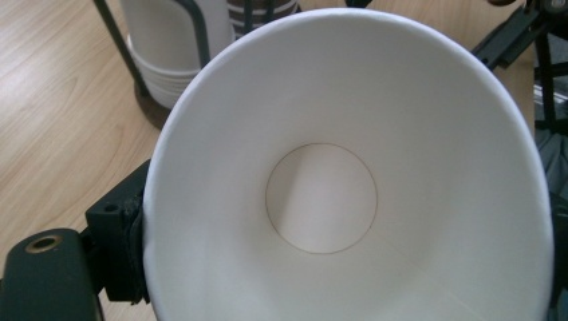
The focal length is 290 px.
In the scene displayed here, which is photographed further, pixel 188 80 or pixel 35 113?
pixel 35 113

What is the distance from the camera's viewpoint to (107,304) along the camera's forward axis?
0.18 meters

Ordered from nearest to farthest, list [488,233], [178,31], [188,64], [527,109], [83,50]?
[488,233] < [178,31] < [188,64] < [83,50] < [527,109]

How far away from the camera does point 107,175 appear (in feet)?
0.72

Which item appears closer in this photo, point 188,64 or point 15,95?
point 188,64

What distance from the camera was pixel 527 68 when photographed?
32.3cm

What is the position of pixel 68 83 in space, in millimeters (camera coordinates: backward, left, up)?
(-251, 187, 67)

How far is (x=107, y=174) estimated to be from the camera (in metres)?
0.22

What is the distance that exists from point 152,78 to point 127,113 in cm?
5.6

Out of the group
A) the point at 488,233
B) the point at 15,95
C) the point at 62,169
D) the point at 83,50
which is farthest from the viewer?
the point at 83,50

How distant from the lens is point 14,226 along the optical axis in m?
0.20

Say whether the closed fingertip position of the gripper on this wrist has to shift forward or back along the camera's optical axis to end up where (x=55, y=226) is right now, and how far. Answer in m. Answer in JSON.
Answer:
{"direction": "forward", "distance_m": 0.088}

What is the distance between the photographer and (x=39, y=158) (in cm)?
21.9

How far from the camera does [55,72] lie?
0.25 m

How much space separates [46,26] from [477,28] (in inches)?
18.29

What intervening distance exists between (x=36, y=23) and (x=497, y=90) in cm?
37.2

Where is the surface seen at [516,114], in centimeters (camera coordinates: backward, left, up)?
(-6.0, -4.8, 1.0)

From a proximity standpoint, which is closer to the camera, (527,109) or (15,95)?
(15,95)

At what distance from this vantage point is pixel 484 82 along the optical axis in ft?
0.20

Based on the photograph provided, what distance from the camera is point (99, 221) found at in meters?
0.06

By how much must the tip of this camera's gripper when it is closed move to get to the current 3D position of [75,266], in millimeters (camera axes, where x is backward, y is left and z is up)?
(58, 49, -18)

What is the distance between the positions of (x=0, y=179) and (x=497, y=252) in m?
0.29

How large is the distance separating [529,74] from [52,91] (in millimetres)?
476

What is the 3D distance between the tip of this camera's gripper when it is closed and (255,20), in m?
0.19

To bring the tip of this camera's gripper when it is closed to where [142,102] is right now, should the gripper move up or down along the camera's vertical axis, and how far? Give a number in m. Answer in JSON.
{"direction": "up", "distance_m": 0.050}

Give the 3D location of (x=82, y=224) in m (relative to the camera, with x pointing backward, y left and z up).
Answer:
(-0.202, 0.141, -0.044)
